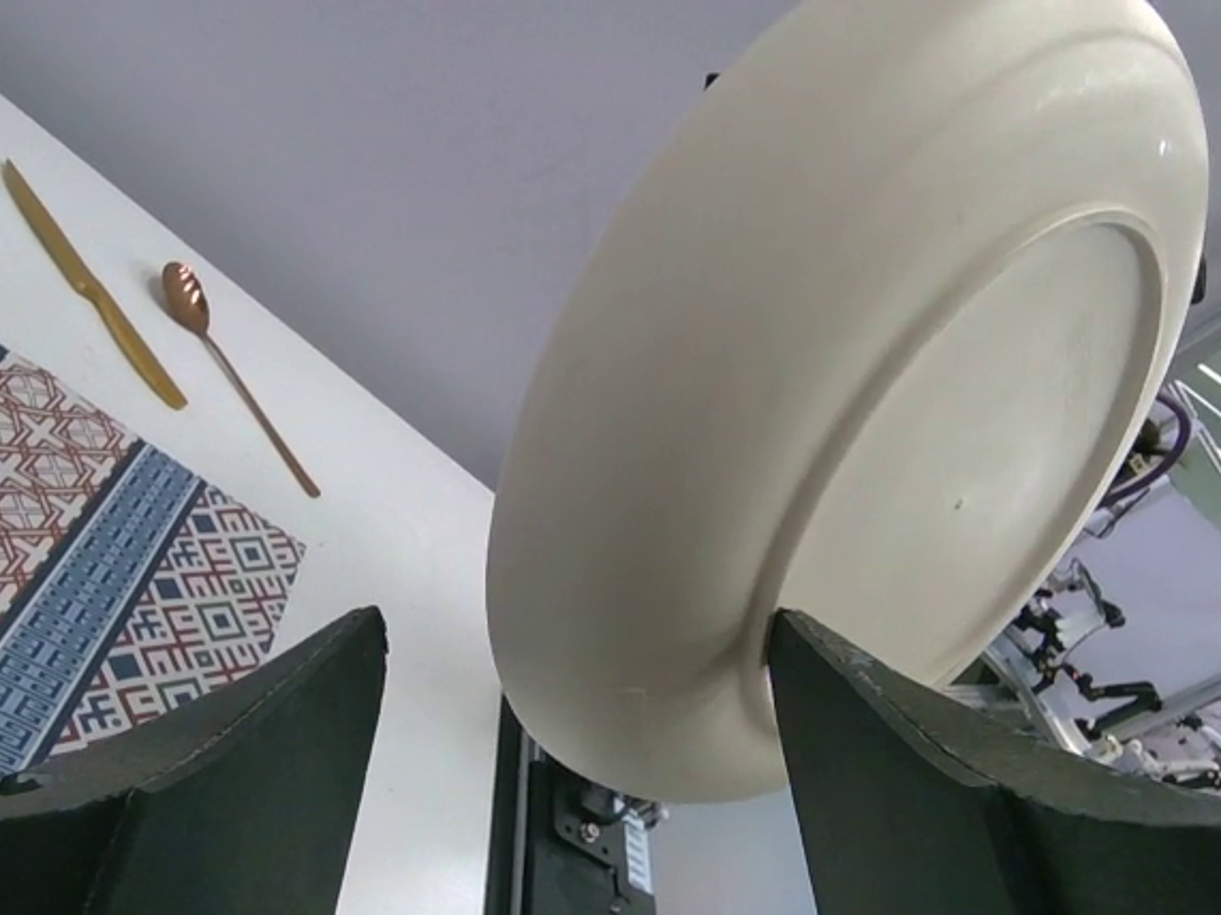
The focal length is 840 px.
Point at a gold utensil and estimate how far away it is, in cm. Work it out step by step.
Position in the image: (67, 257)
Opposite edges: (2, 171), (178, 408)
Apparent size = √((178 − 2)² + (408 − 171)²) = 295 px
Real size ≈ 20.7 cm
Depth = focal length × real size ÷ apparent size = 840 × 20.7 ÷ 295 = 58.9 cm
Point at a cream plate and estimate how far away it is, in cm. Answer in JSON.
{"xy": [849, 373], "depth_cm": 12.0}
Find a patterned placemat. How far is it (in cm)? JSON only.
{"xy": [80, 586], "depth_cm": 44.1}
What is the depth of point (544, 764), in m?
0.649
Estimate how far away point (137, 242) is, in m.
0.645
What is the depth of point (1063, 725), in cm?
270.6
